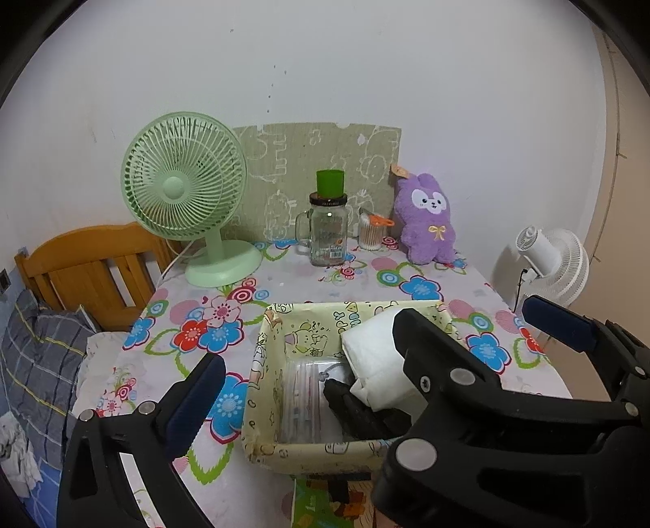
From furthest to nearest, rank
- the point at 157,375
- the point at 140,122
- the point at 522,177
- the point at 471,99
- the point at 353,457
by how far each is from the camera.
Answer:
1. the point at 522,177
2. the point at 471,99
3. the point at 140,122
4. the point at 157,375
5. the point at 353,457

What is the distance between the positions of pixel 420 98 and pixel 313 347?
1.904ft

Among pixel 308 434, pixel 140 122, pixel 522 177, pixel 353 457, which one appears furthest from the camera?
pixel 522 177

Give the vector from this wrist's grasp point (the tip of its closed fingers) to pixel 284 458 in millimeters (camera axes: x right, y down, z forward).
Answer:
(-27, 78, 1)

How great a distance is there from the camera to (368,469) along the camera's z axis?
17.6 cm

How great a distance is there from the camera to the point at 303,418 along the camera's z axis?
0.786ft

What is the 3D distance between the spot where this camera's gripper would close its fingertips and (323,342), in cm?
15.2

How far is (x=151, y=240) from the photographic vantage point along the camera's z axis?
510 millimetres

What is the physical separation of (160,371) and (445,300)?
479 millimetres

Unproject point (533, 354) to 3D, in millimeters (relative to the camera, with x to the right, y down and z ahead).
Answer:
(341, 117, 296)

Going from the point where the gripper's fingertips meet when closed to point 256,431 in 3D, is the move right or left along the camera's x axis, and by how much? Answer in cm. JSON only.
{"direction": "left", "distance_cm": 5.0}

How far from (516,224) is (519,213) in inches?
1.70

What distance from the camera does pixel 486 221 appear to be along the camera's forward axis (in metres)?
0.648

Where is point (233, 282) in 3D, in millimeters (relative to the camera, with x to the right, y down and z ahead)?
(-180, -3, 458)

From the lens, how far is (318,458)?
0.439 ft

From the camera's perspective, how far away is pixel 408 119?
0.471m

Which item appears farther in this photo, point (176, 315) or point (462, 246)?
point (462, 246)

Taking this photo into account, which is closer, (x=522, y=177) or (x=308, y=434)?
(x=308, y=434)

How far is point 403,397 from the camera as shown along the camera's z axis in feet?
0.679

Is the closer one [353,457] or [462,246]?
[353,457]

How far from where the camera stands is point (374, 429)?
19.1 cm

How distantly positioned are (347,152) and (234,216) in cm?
31.0

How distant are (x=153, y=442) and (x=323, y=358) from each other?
252mm

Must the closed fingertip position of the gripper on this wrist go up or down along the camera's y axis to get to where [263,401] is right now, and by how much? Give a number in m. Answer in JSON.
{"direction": "down", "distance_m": 0.061}

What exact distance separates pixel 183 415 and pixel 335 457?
10.8cm

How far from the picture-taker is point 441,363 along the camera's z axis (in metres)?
0.070

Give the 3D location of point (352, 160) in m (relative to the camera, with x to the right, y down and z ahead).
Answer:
(0.058, -0.283, 0.522)
